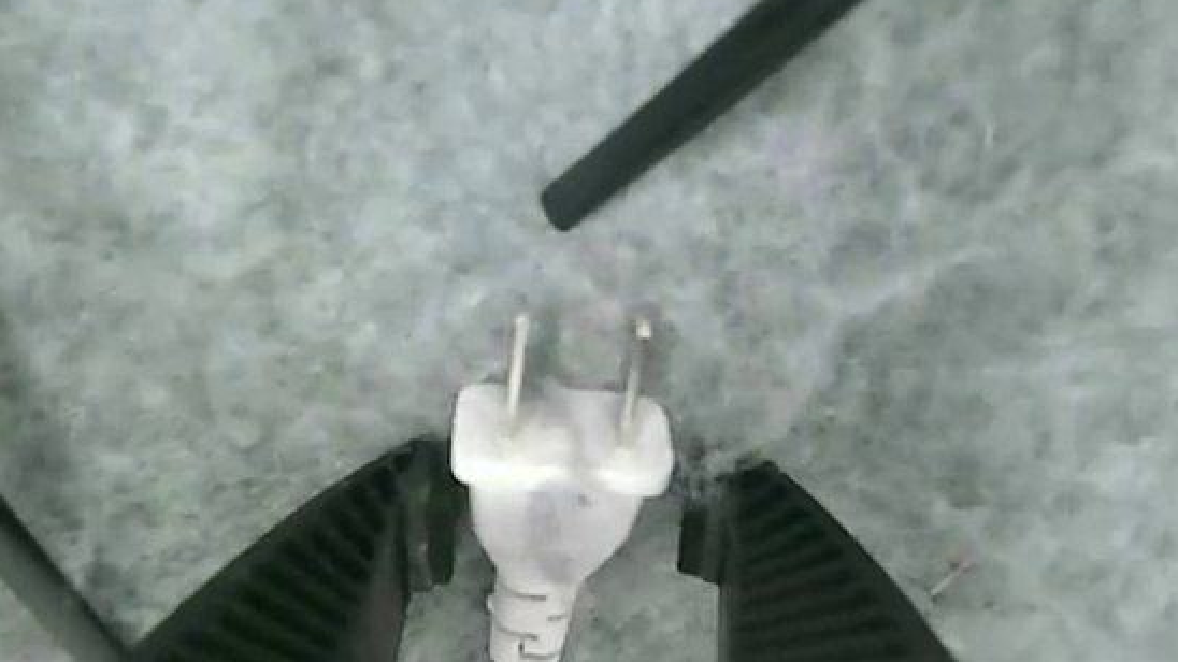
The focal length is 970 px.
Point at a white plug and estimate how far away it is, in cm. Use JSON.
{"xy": [562, 467], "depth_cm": 11.2}
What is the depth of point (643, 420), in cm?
11.6
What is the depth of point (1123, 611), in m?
0.144
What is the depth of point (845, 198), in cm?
11.1
